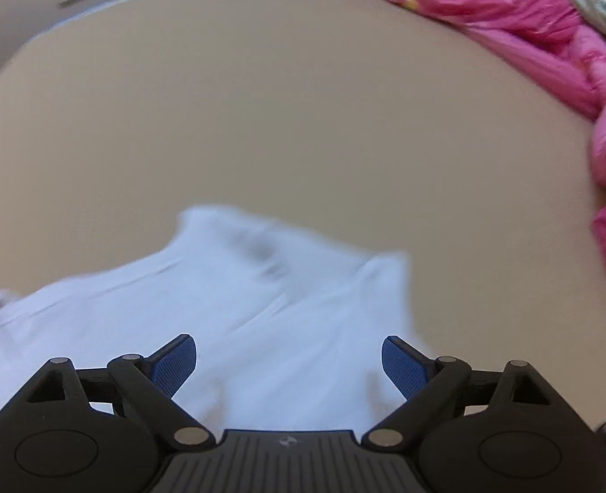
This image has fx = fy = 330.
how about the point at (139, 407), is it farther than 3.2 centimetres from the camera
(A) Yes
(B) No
(A) Yes

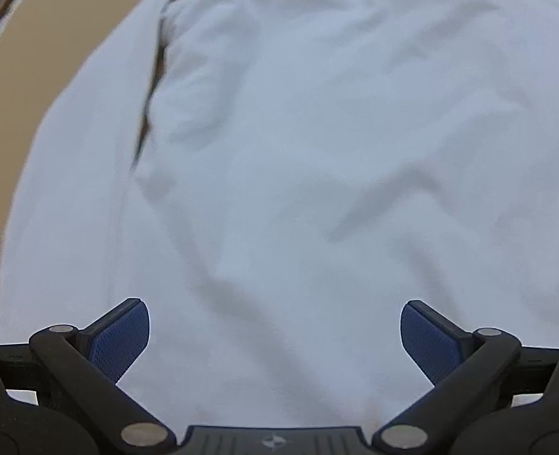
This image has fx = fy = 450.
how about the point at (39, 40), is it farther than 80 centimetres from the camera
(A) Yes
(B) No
(B) No

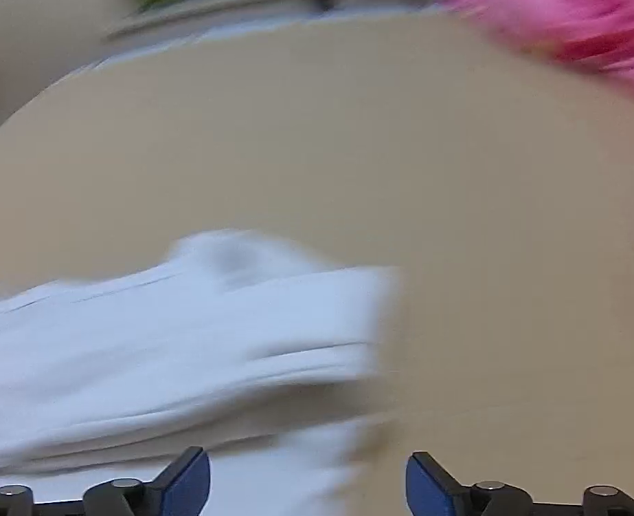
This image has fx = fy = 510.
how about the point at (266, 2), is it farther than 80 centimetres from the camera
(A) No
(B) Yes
(B) Yes

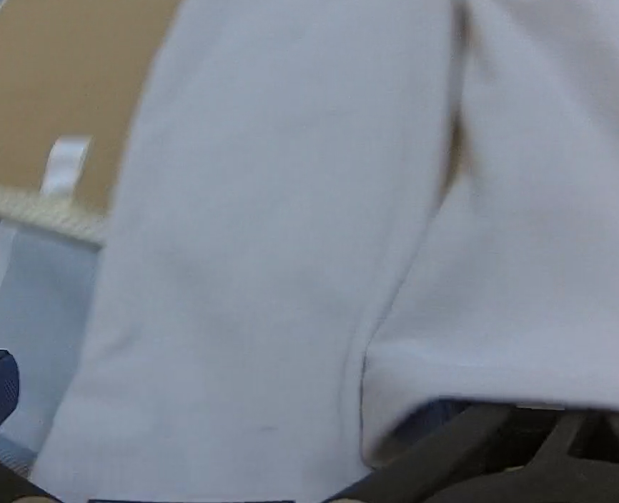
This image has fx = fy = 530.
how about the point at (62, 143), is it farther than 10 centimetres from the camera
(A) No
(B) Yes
(B) Yes

